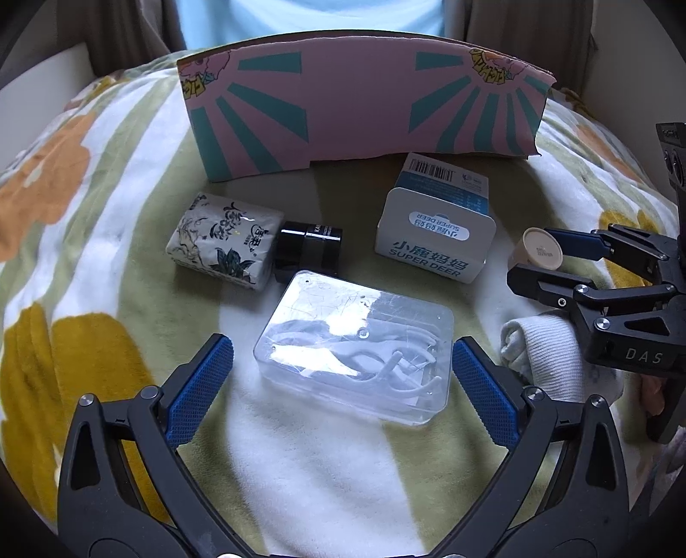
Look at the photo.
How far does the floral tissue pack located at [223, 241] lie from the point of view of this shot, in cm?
13.2 centimetres from the camera.
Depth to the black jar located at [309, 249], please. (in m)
Around 0.132 metres.
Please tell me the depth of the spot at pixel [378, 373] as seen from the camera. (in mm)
Estimated at 101 millimetres.
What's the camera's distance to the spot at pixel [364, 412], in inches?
Roughly 4.0 inches.
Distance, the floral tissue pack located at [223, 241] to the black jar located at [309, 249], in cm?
Roughly 4.8 centimetres.
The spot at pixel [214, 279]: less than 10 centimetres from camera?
no
